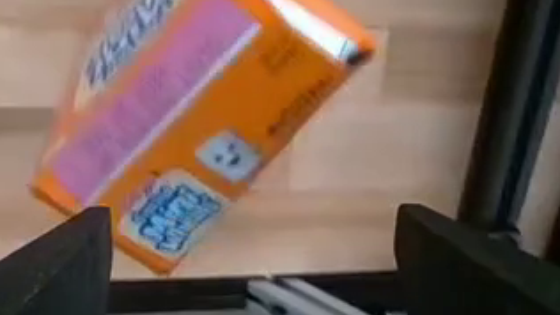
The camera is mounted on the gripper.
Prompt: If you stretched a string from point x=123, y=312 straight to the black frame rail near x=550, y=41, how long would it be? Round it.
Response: 24 centimeters

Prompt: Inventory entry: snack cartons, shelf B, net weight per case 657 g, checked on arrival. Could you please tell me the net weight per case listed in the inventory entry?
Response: 657 g

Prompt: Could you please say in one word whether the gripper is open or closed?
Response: Open

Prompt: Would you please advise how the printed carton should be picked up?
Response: Gently, without crushing its sides.

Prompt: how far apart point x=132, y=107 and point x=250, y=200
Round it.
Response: About 17 centimeters.

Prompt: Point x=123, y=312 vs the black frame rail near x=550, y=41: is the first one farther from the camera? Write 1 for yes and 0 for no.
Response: 1

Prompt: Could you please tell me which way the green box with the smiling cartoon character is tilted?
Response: The box with the smiling character is actually mostly orange, not green, and it lies diagonally.

